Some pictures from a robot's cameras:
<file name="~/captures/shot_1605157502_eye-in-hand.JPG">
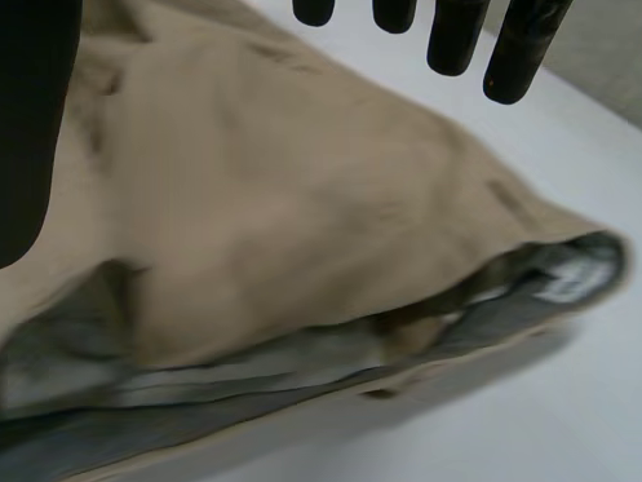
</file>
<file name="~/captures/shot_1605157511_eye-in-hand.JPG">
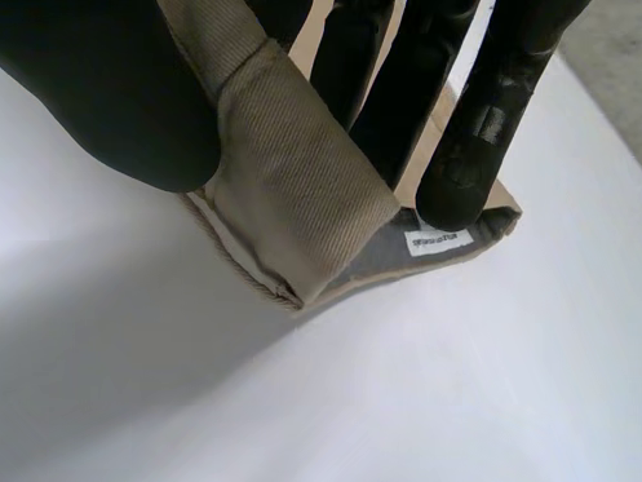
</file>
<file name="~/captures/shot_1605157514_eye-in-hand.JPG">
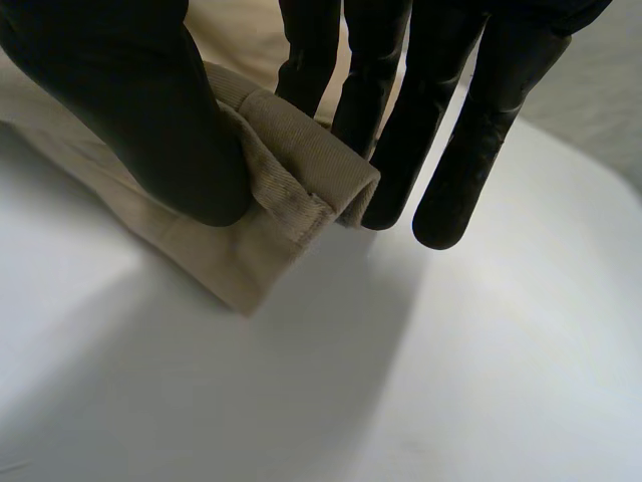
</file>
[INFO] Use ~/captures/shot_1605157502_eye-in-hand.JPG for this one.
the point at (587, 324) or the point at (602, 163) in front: the point at (587, 324)
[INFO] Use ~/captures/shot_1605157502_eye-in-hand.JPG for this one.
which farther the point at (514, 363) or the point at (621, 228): the point at (621, 228)
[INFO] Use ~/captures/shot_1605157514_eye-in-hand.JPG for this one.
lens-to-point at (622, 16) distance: 0.540 m
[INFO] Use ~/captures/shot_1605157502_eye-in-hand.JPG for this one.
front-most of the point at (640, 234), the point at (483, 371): the point at (483, 371)
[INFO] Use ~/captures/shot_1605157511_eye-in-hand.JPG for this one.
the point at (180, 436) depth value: 0.214 m
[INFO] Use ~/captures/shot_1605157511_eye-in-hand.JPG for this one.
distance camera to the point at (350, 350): 0.283 m
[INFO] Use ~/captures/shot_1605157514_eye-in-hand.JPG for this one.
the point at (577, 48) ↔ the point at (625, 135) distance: 0.153 m
